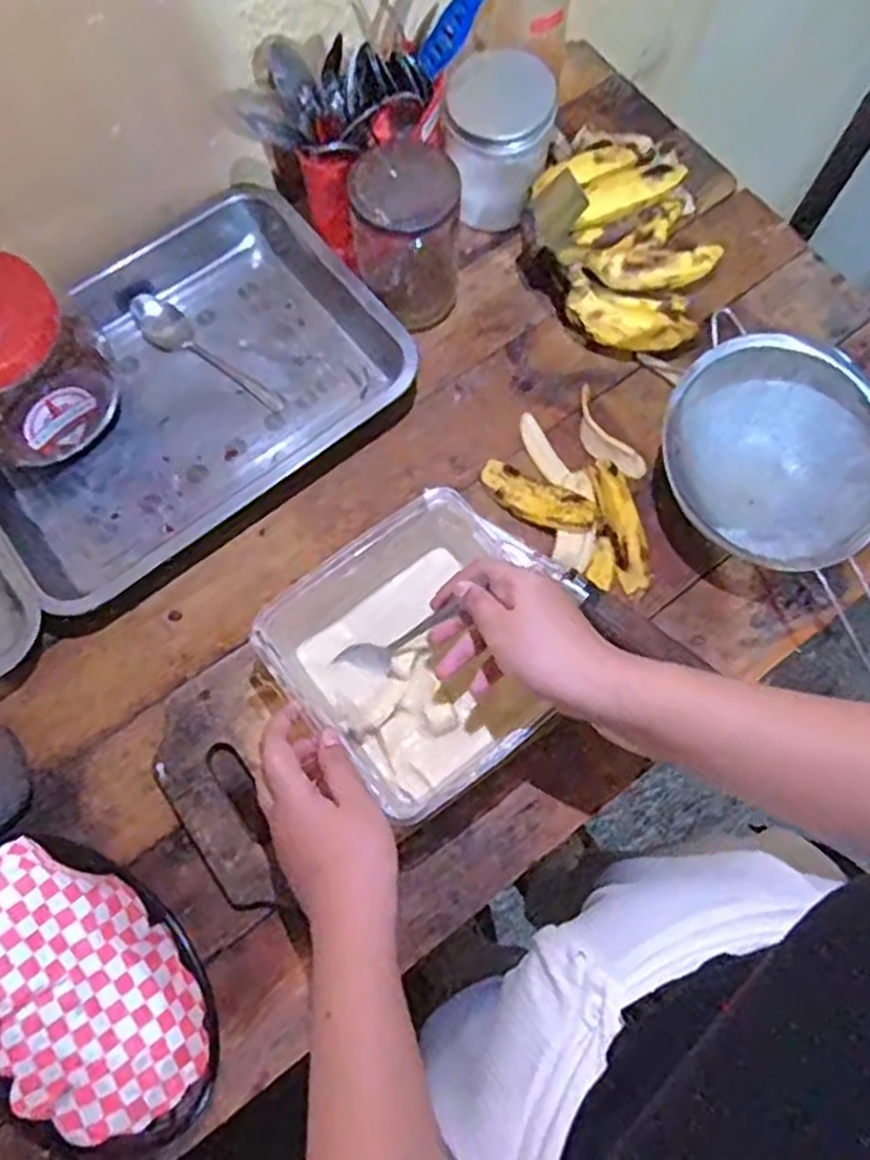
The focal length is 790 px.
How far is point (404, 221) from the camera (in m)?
0.598
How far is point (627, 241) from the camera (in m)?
0.625
